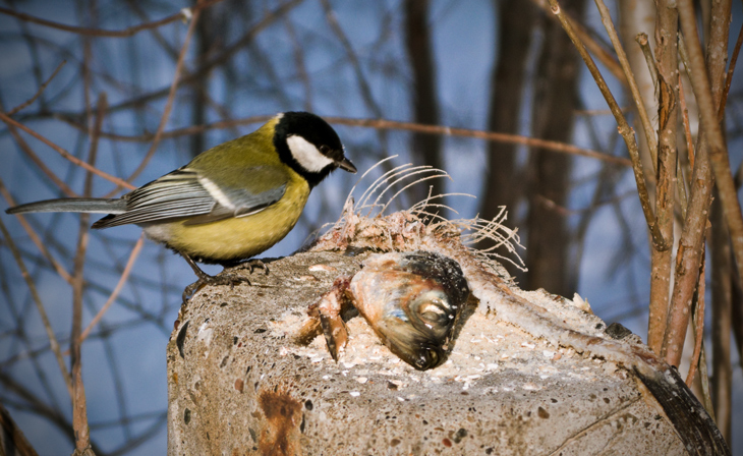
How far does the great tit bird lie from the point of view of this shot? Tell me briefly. About 366 millimeters.
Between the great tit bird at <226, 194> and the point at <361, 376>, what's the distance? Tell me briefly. 126 millimeters or so.
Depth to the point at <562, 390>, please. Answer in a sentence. I'd estimate 259 millimeters.
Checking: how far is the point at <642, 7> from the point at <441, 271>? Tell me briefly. Roughly 127 millimeters in a straight line.
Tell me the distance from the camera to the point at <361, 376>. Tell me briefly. About 267 millimeters from the camera.
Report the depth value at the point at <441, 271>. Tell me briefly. 289 millimeters, roughly.
